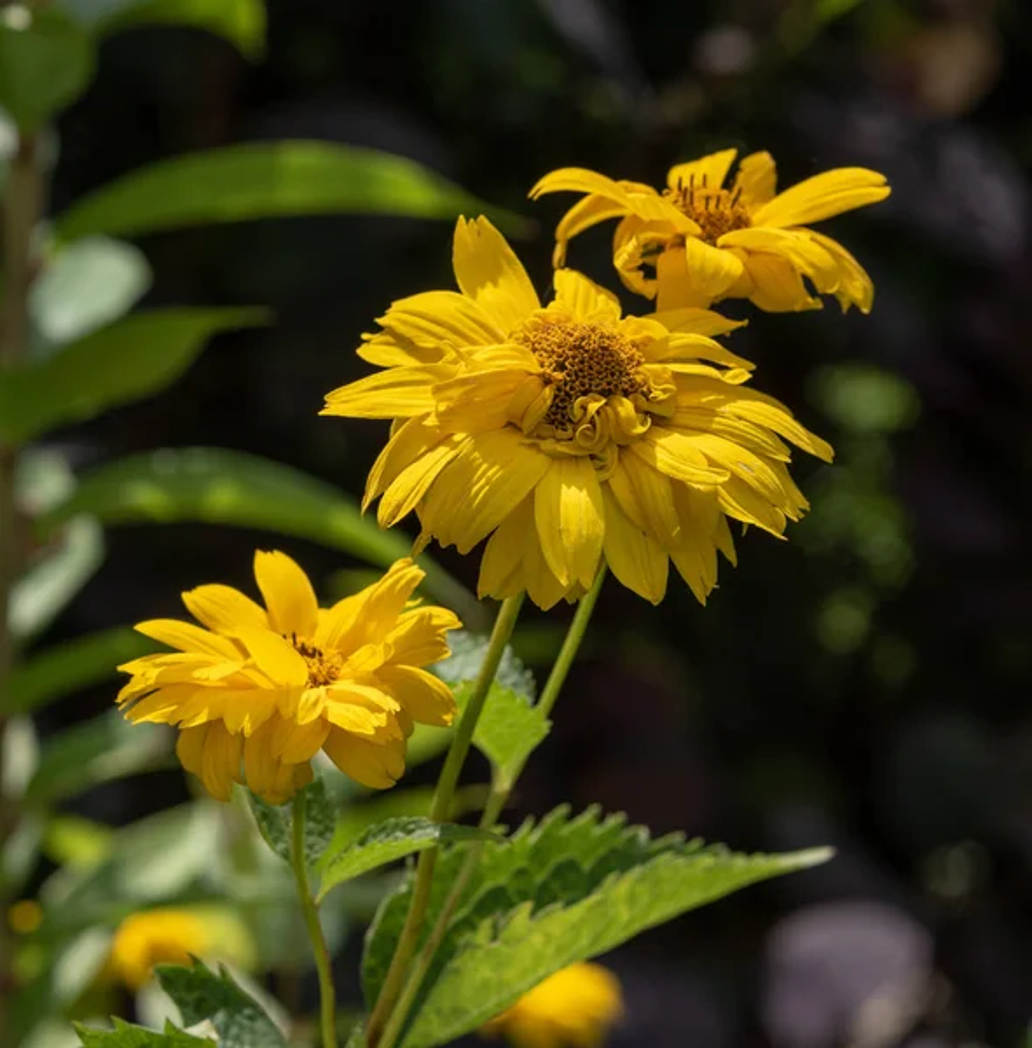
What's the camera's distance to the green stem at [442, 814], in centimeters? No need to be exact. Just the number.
34
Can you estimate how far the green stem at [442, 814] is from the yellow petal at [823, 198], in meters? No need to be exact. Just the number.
0.11
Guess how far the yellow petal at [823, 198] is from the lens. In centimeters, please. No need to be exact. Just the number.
36
